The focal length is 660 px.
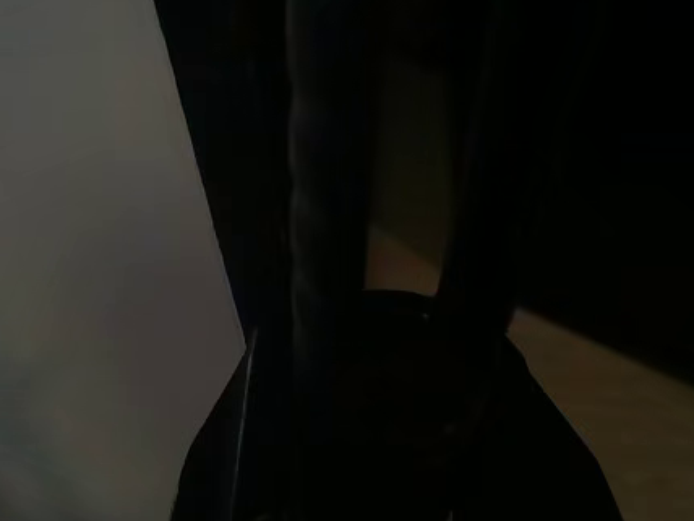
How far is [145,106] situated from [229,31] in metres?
0.058

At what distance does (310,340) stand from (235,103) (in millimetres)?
204

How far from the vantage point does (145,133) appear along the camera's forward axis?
0.936 feet

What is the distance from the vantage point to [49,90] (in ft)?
0.911

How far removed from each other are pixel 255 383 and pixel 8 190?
295 mm

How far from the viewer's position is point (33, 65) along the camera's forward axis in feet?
0.885

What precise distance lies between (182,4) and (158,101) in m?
0.051

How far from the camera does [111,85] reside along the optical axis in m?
0.271

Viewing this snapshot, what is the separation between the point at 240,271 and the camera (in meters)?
0.321

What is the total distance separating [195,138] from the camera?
0.898 ft

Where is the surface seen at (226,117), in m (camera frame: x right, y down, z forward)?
(-0.050, -0.060, 0.267)

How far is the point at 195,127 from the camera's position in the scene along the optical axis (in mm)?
270

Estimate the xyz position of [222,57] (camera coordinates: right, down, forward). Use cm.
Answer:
(-4.9, -7.9, 24.9)

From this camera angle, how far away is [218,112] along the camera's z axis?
26.6 cm

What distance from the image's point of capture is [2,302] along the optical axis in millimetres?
377

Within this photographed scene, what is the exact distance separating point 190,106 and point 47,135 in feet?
0.266

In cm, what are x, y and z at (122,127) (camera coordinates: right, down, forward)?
(-10.1, -6.0, 28.5)

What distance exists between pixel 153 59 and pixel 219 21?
0.125 feet
